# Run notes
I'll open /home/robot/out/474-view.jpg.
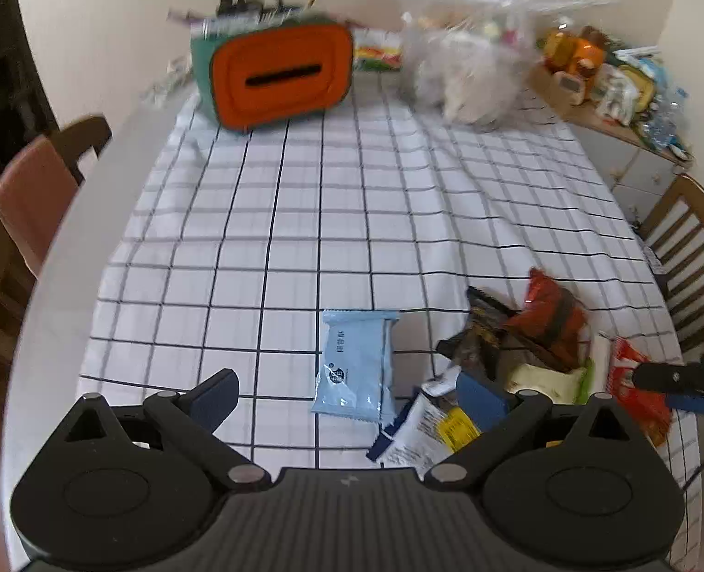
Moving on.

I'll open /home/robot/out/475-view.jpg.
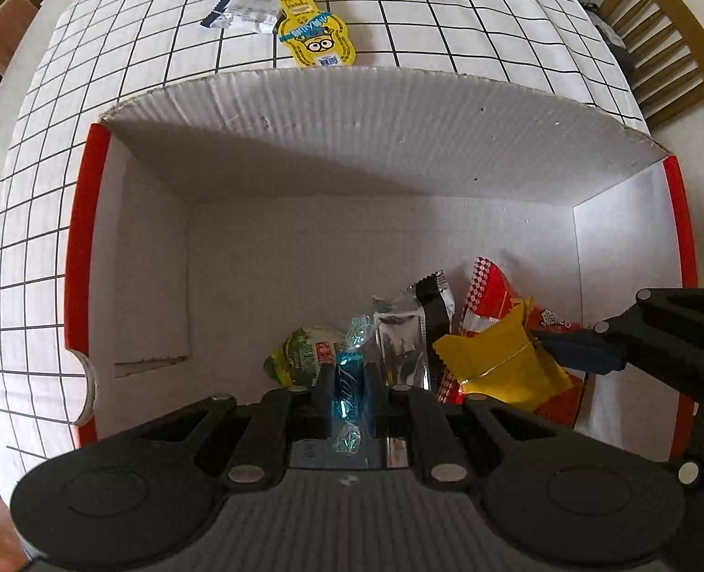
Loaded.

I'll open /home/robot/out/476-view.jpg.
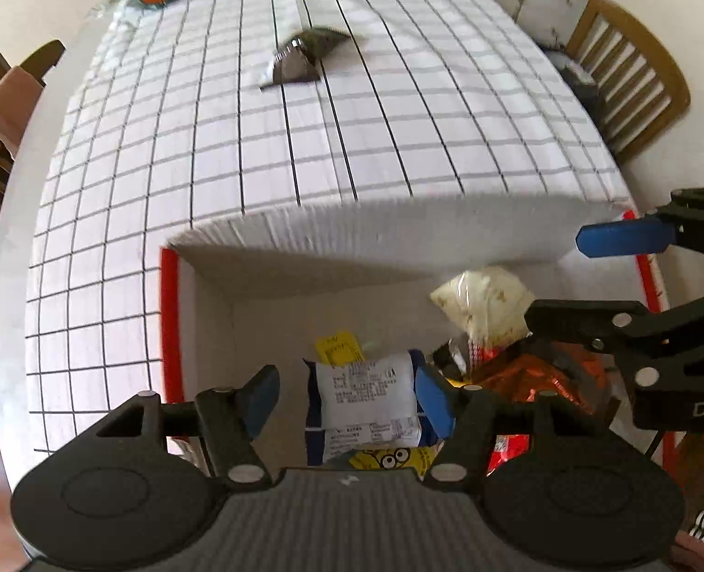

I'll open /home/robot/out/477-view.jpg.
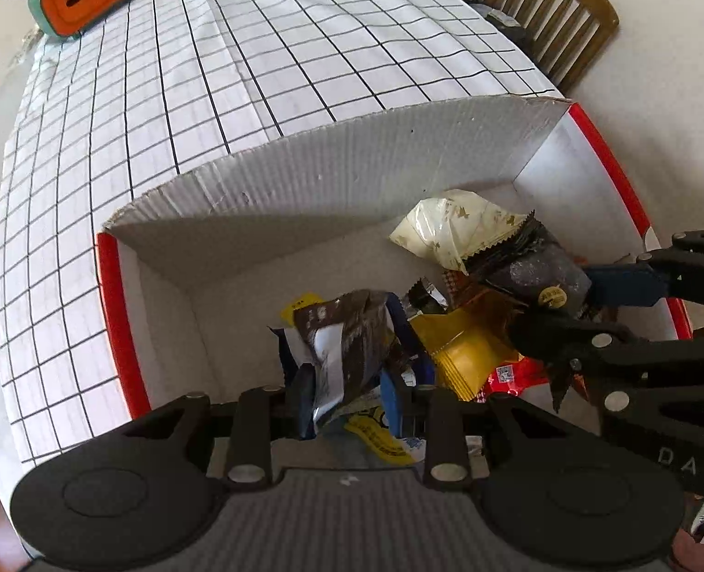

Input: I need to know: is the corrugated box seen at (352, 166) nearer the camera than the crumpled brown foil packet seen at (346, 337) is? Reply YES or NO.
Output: NO.
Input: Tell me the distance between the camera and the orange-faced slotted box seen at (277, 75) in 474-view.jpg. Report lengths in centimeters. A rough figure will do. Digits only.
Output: 35
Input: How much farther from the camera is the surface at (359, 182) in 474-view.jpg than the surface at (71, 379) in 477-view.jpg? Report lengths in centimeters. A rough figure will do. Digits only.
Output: 17
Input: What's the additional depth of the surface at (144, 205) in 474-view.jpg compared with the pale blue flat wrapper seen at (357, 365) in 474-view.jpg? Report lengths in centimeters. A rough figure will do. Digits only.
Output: 9
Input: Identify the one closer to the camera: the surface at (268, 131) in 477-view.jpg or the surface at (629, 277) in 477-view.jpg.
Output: surface at (629, 277) in 477-view.jpg
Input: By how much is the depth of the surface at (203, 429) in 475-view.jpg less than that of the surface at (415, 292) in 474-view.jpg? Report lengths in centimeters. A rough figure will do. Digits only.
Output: 23
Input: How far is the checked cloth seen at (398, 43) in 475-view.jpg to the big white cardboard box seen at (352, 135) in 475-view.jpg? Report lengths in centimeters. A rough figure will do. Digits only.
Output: 16
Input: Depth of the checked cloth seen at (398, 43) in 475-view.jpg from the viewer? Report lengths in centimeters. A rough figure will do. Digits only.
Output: 23
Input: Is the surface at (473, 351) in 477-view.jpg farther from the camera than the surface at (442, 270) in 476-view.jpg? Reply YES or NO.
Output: NO.
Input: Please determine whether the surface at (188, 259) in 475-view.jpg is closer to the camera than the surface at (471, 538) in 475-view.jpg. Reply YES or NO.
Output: NO.
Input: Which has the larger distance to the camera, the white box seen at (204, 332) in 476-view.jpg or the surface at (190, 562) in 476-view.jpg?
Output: white box seen at (204, 332) in 476-view.jpg
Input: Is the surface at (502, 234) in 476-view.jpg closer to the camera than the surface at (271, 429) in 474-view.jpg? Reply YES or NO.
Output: YES.
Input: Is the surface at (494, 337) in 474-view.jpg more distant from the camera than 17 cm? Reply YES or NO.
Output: YES.
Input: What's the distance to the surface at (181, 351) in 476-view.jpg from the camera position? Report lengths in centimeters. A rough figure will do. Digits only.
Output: 14
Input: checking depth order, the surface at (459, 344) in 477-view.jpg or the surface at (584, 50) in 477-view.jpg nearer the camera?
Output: surface at (459, 344) in 477-view.jpg
